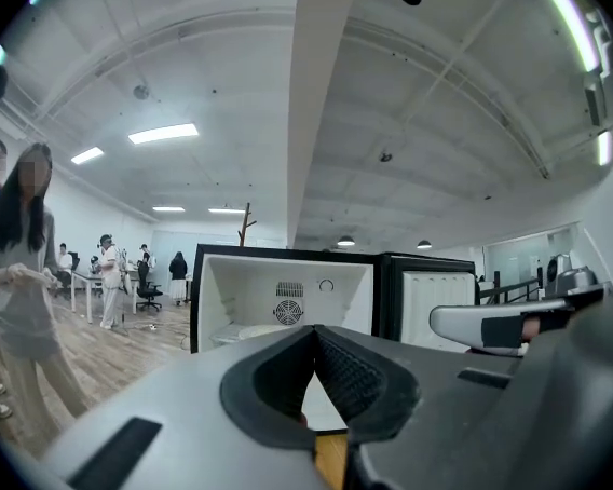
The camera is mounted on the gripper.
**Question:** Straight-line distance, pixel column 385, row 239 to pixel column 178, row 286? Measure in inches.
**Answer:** 265.4 in or so.

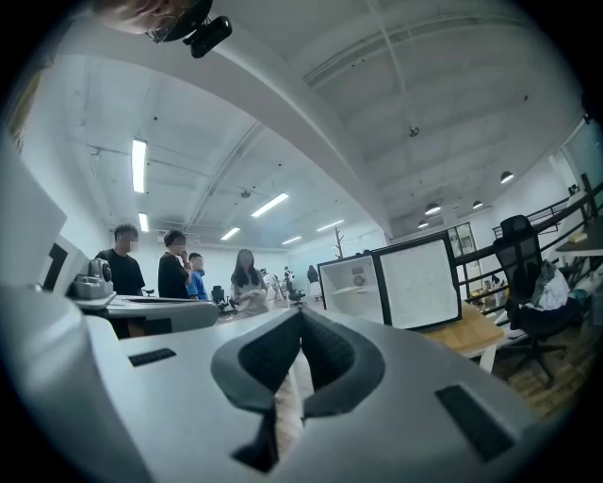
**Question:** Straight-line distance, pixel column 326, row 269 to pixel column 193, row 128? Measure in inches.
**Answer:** 103.2 in or so.

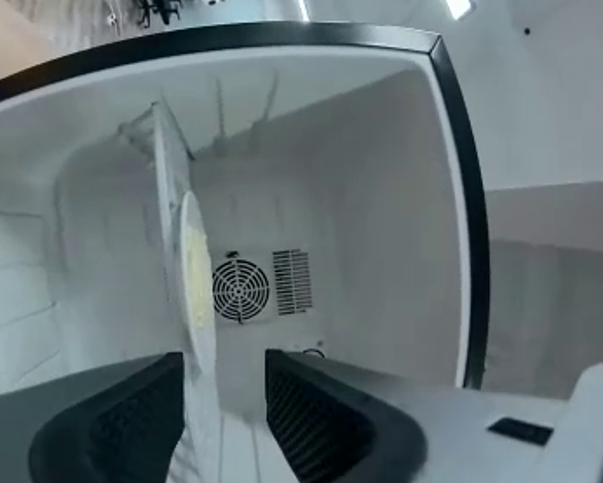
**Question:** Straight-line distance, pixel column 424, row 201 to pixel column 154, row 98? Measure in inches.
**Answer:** 8.2 in or so.

